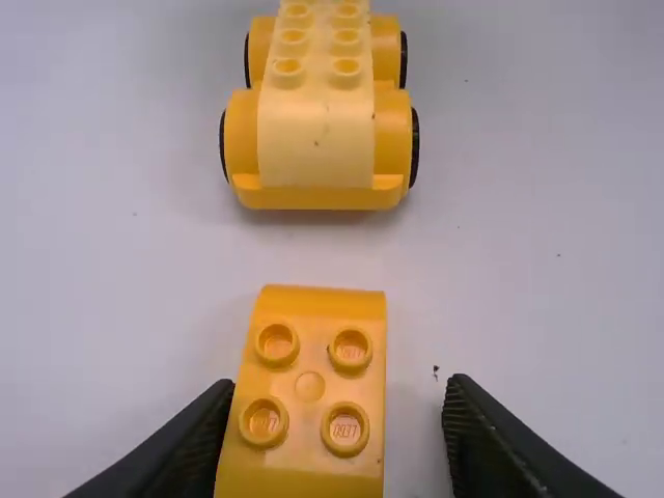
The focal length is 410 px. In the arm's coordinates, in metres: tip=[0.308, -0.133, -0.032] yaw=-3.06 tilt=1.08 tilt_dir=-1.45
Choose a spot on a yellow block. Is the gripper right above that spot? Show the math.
Yellow block: at (305, 438)
Spot straight below the gripper: (343, 399)
Offset right in the image ≈ -0.007 m
Offset up in the image ≈ -0.010 m
Image right, in the arm's axes = (cos(yaw), sin(yaw)) = (cos(-3.06), sin(-3.06)) = (-0.997, -0.082)
Image up, in the arm's axes = (-sin(yaw), cos(yaw)) = (0.082, -0.997)
Move = offset right × image right + offset up × image up = -0.007 × (-0.997, -0.082) + (-0.010) × (0.082, -0.997) = (0.006, 0.011) m
Target = tip + move = (0.308, -0.133) + (0.006, 0.011) = (0.314, -0.122) m
Length of the move = √(0.006² + 0.011²) = 0.013 m
Lined up (within 0.02 m)? 0.013 < 0.02, so yes
